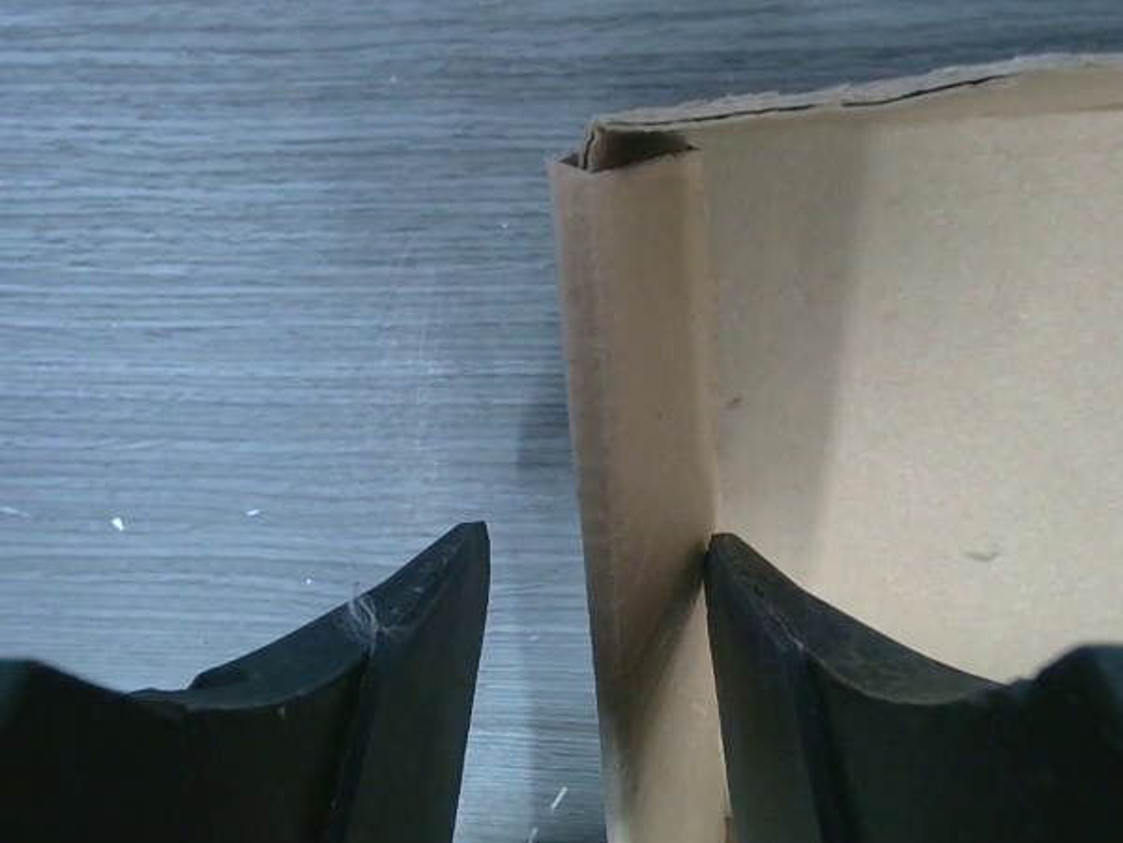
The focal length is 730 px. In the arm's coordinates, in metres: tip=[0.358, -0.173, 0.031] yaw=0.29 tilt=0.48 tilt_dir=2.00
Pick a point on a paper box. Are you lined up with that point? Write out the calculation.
Paper box: pixel (880, 319)
Spot straight below the gripper: (588, 536)
Offset right in the image ≈ 0.056 m
Offset up in the image ≈ 0.043 m
Image right, in the arm's axes = (cos(yaw), sin(yaw)) = (cos(0.29), sin(0.29)) = (0.958, 0.286)
Image up, in the arm's axes = (-sin(yaw), cos(yaw)) = (-0.286, 0.958)
Move = offset right * image right + offset up * image up = 0.056 * (0.958, 0.286) + 0.043 * (-0.286, 0.958) = (0.041, 0.057) m
Goal = tip + move = (0.358, -0.173) + (0.041, 0.057) = (0.399, -0.116) m
Distance to move = sqrt(0.041^2 + 0.057^2) = 0.070 m
Lined up (within 0.02 m)? 0.070 >= 0.02, so no
